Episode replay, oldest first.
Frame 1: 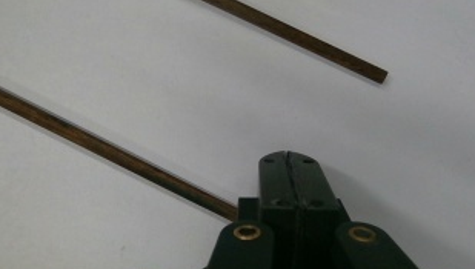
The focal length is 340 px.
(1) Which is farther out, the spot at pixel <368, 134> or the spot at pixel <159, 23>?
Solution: The spot at pixel <159, 23>
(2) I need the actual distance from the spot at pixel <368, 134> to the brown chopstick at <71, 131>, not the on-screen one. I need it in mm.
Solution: 113 mm
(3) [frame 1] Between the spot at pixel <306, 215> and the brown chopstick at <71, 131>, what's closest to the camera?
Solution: The spot at pixel <306, 215>
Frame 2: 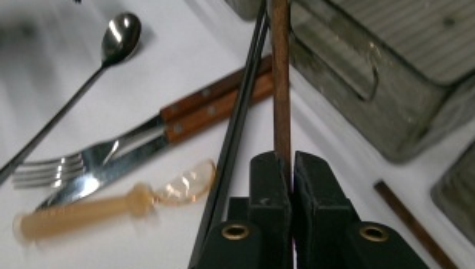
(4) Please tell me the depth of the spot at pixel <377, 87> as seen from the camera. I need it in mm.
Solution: 181 mm
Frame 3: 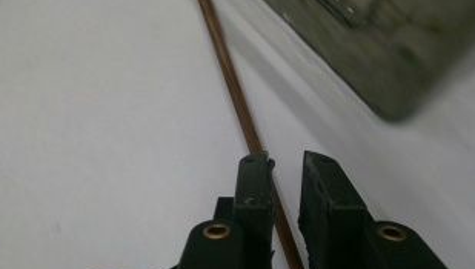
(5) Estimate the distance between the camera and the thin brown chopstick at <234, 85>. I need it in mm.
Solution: 161 mm
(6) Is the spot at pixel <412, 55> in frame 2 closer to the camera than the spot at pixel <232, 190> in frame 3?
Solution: Nope
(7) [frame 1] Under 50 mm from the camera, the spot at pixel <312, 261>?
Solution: Nope
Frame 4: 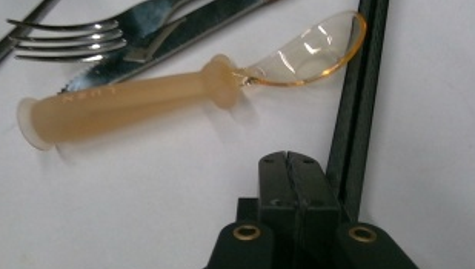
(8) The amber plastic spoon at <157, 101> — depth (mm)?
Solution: 124 mm
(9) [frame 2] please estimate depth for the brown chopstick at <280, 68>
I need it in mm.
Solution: 104 mm
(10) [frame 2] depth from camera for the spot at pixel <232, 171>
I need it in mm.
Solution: 215 mm
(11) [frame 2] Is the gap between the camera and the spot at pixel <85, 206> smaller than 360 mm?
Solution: Yep
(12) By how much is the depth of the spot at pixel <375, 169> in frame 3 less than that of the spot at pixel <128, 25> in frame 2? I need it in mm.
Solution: 153 mm
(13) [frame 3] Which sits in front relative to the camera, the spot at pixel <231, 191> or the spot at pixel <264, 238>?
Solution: The spot at pixel <264, 238>
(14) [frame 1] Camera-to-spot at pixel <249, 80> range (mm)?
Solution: 135 mm
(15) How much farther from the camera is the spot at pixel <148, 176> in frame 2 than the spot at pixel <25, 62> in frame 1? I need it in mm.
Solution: 86 mm
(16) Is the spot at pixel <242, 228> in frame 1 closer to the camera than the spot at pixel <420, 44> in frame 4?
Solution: Yep
